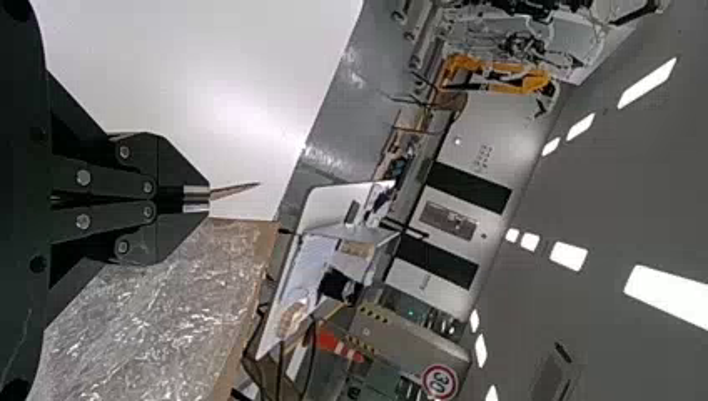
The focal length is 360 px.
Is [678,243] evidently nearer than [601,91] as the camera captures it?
Yes

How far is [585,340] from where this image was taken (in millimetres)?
3502

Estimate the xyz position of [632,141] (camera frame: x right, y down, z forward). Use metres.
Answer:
(3.444, -0.721, 4.441)

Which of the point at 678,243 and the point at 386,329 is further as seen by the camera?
the point at 386,329

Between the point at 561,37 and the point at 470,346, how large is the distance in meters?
6.727

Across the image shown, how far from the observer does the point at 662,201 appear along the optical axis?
3.241m

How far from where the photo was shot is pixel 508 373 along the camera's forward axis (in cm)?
520.6

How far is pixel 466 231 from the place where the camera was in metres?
10.400

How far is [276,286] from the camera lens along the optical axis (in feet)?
3.600

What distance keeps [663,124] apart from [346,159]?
3419 mm

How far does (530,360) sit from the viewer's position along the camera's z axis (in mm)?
4622

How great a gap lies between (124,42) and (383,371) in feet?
41.529

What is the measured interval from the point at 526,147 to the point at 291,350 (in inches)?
328.22

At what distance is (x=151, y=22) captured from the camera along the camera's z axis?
1.028ft

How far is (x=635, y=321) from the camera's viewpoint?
2.876 metres

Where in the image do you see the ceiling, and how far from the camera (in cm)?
(616, 182), 435.1 cm

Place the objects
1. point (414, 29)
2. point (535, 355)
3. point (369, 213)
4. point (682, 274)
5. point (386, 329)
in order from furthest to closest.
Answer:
point (386, 329) → point (535, 355) → point (414, 29) → point (682, 274) → point (369, 213)

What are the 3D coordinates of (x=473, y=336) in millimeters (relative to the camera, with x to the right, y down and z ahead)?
(2887, 3341, 8735)
